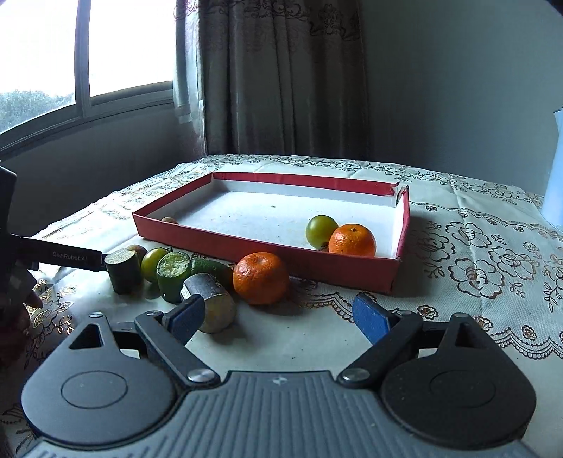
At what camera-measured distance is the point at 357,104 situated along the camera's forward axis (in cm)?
117.4

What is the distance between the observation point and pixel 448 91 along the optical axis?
32.98 inches

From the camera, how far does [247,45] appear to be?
72.6 cm

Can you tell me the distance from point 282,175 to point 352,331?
282 millimetres

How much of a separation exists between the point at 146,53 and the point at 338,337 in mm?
1102

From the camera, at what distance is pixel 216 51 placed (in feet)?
2.265

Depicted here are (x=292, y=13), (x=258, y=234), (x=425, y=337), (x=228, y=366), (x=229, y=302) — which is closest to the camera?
(x=425, y=337)

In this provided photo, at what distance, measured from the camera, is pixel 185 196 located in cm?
39.5

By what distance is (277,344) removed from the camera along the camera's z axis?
0.170 meters

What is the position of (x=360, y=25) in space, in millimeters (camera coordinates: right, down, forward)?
(422, -1074, 991)

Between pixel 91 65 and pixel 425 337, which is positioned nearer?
pixel 425 337

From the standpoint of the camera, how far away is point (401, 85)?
3.273ft

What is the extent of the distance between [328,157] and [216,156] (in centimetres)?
60.0

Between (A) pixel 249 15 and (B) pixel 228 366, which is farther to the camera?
(A) pixel 249 15

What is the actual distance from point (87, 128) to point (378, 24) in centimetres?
136.6

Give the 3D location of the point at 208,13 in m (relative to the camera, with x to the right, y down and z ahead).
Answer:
(-0.231, -0.732, 0.622)

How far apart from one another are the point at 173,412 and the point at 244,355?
127 millimetres

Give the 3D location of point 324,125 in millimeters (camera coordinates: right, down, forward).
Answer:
(203, -482, 1094)

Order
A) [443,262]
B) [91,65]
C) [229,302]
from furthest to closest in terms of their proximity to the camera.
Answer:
[91,65]
[443,262]
[229,302]

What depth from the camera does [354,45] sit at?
1030mm

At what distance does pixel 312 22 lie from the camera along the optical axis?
88.2 centimetres

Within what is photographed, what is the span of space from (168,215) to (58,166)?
2.402ft

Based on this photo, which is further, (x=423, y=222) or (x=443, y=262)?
(x=423, y=222)
